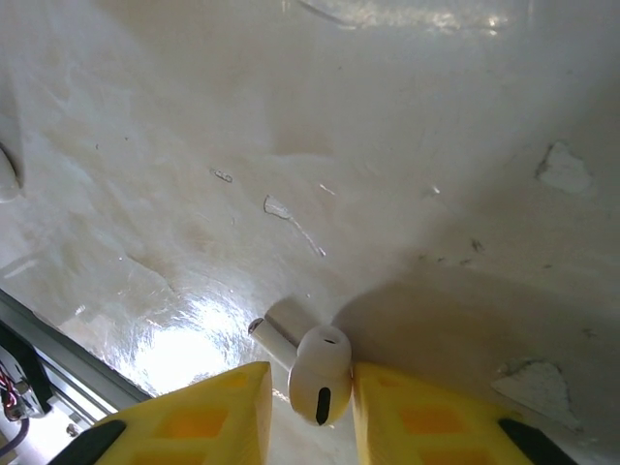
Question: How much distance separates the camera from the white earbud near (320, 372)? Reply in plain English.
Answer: It's 8.4cm away.

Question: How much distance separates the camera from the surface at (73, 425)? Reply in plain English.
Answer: It's 28.0cm away.

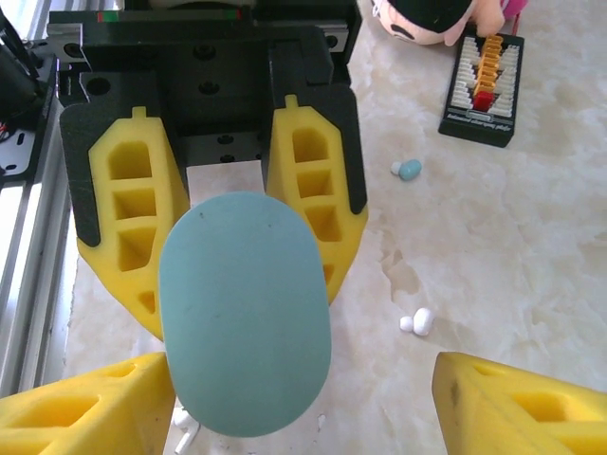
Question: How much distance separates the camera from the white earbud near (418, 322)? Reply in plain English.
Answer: It's 28.1cm away.

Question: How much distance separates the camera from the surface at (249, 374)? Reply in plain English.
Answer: It's 8.5cm away.

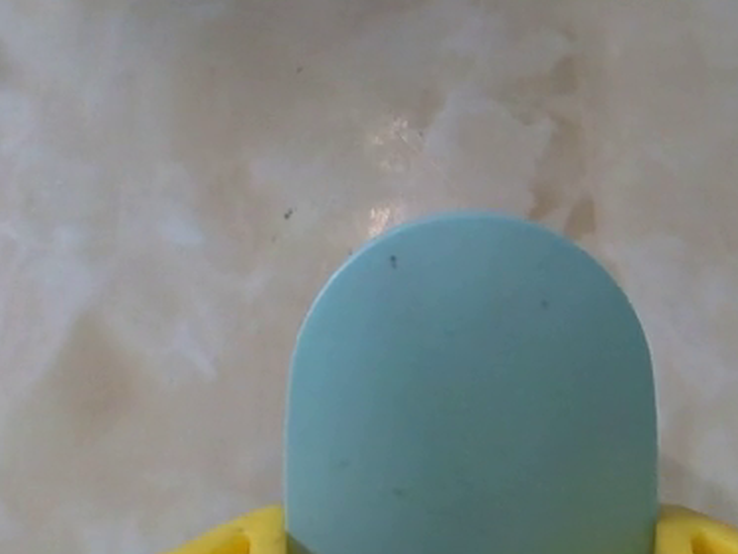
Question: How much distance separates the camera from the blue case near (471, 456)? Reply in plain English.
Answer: It's 7.9cm away.

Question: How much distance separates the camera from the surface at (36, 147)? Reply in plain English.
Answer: It's 19.6cm away.

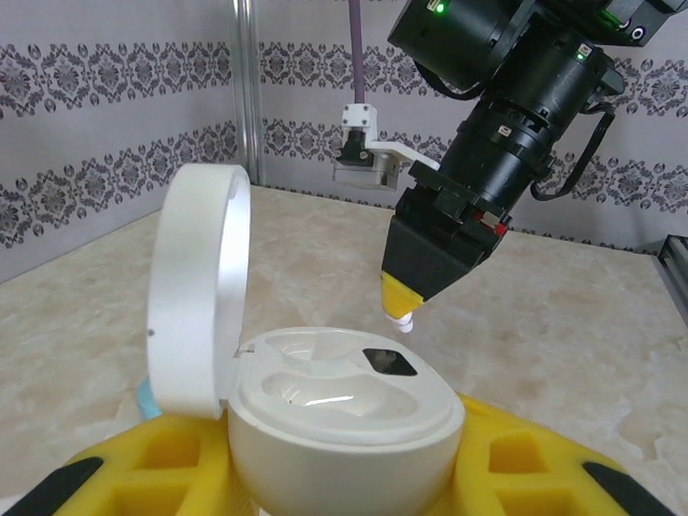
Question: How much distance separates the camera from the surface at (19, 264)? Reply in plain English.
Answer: It's 48.5cm away.

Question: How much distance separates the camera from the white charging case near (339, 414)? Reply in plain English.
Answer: It's 5.9cm away.

